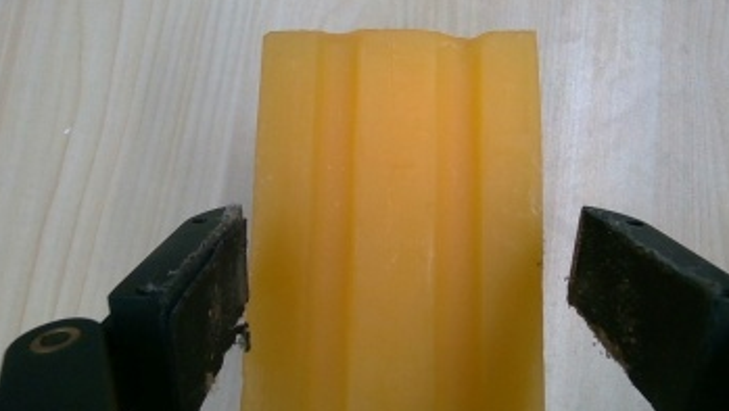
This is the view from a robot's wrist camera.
Looking through the camera, point (272, 364) is about 111mm away.
Looking through the camera, point (122, 249) is about 204mm away.
Measured from the camera, point (120, 90) sits behind point (189, 409) by 142mm.
The depth of point (588, 32) is 200mm.
The distance from the camera to point (1, 203) comes out to 210mm.
From the viewpoint of this photo, point (59, 69) is 217mm away.
In the real scene, point (272, 364) and point (59, 69) are separated by 193mm, point to point.
